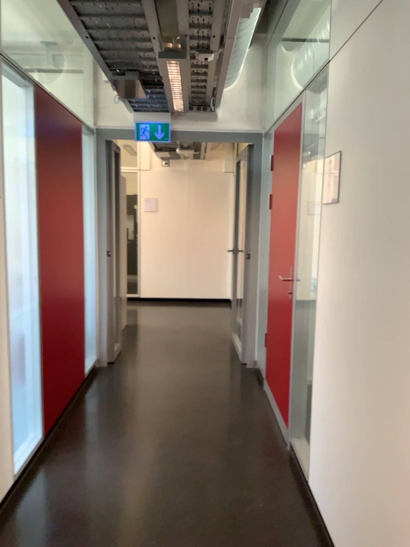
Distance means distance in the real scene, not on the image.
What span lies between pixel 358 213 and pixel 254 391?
7.96 feet

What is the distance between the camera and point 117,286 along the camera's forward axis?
15.7 feet

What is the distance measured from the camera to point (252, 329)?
13.6 feet

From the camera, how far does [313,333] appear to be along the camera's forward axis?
7.59ft

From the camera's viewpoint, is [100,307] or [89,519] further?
[100,307]

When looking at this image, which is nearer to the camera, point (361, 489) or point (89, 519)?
point (361, 489)

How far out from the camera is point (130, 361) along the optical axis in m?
4.48

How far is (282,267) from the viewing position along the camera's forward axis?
10.6 ft

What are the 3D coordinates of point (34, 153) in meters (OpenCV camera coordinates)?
(-0.95, -0.65, 2.53)

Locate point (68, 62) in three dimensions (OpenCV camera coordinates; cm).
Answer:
(-118, -181, 396)

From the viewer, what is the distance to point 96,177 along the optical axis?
13.3 ft

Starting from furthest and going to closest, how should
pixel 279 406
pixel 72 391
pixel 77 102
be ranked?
1. pixel 77 102
2. pixel 72 391
3. pixel 279 406

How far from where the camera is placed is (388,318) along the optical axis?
1398 mm

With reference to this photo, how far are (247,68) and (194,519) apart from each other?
3.45 m

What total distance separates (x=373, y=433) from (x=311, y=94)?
1.79m

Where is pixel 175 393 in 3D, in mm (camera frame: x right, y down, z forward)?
(-248, 975, 3699)

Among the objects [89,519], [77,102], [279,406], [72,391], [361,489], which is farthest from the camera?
[77,102]

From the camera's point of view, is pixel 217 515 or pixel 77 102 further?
pixel 77 102

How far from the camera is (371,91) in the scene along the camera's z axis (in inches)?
62.0

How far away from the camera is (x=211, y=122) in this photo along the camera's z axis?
13.2ft

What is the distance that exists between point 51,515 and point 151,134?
10.2ft

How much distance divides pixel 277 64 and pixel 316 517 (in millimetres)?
3564

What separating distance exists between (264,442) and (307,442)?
2.22 ft
